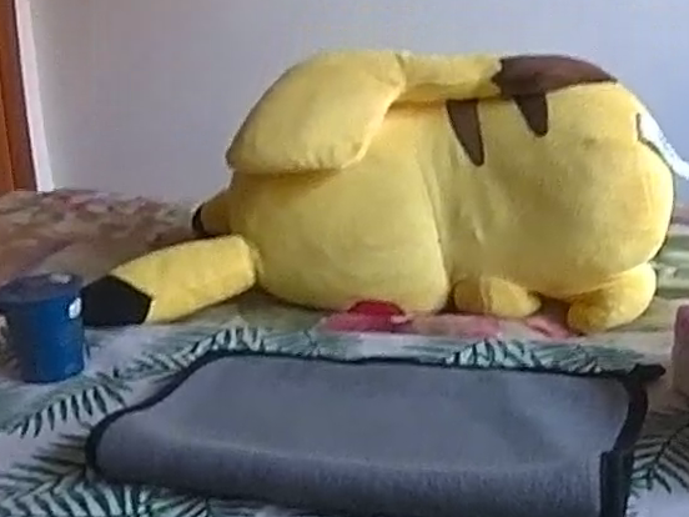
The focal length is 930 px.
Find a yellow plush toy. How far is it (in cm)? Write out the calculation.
Pixel: (412, 180)
Edges: (387, 303), (392, 53)
Apparent span = √((392 - 387)² + (303 - 53)²) = 250 px
Real span ≈ 21.4 cm
Distance = focal length · real span / apparent span = 930 · 21.4 / 250 = 79.6 cm
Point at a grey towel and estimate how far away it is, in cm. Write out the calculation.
Pixel: (405, 438)
Edges: (93, 431), (631, 449)
Apparent span = √((631 - 93)² + (449 - 431)²) = 538 px
Real span ≈ 29.9 cm
Distance = focal length · real span / apparent span = 930 · 29.9 / 538 = 51.7 cm
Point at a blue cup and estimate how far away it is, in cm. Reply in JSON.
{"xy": [38, 304], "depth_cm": 59.8}
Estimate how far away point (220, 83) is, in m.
1.850
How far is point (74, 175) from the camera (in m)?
2.012
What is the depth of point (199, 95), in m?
1.871
